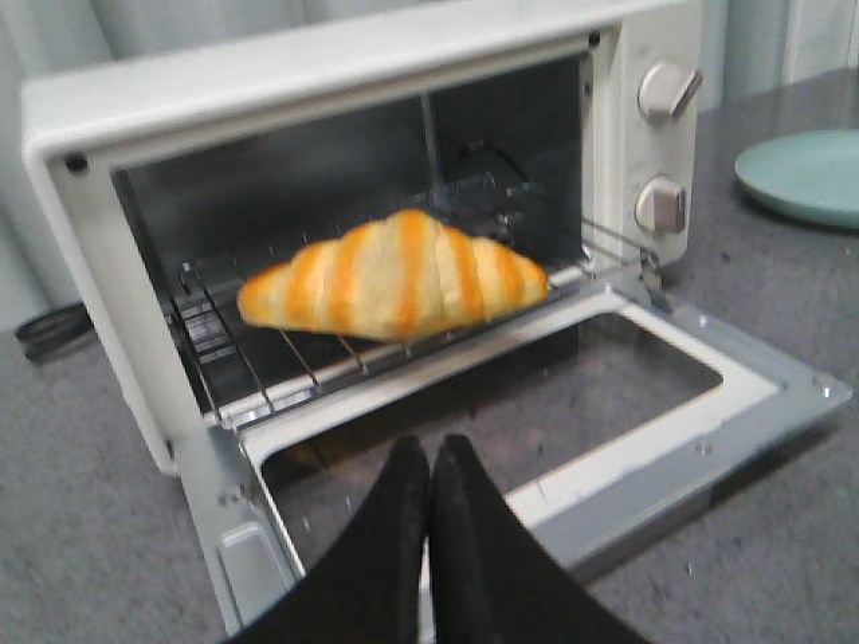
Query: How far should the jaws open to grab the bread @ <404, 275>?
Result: Approximately 6.2 cm.
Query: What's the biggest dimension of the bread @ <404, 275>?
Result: Approximately 14.4 cm.
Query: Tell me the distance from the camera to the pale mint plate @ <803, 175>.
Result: Approximately 57.1 cm.
